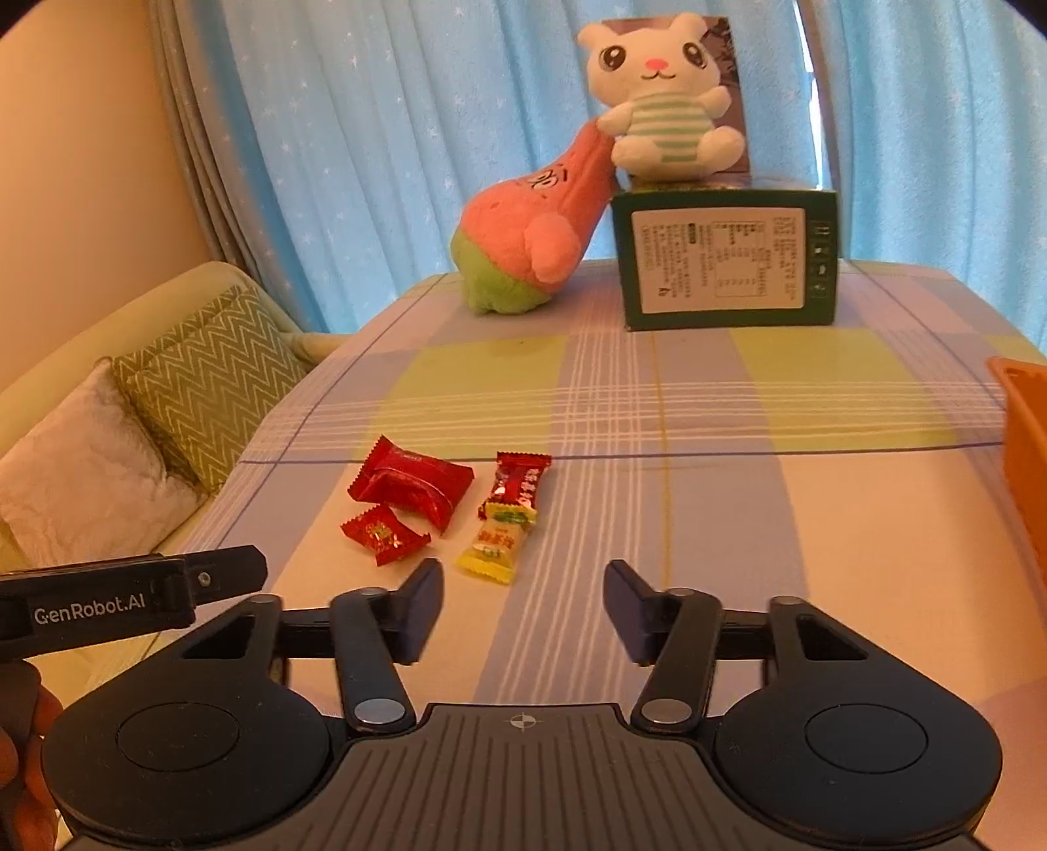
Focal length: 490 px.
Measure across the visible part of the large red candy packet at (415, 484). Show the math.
Actual span ≈ 6.4 cm
Endpoints: (363, 464), (458, 502)
Span in the image = √((458 - 363)² + (502 - 464)²) = 102 px
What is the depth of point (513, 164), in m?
0.729
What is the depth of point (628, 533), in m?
0.253
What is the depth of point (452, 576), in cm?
25.4
